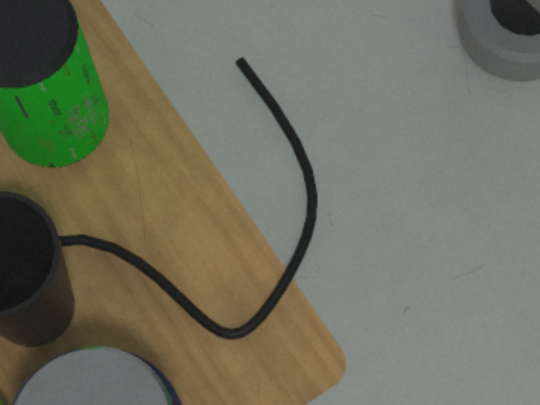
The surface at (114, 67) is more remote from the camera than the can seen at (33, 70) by 135 mm.
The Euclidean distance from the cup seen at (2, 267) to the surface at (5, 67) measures 128 mm.
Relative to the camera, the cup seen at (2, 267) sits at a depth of 739 mm.
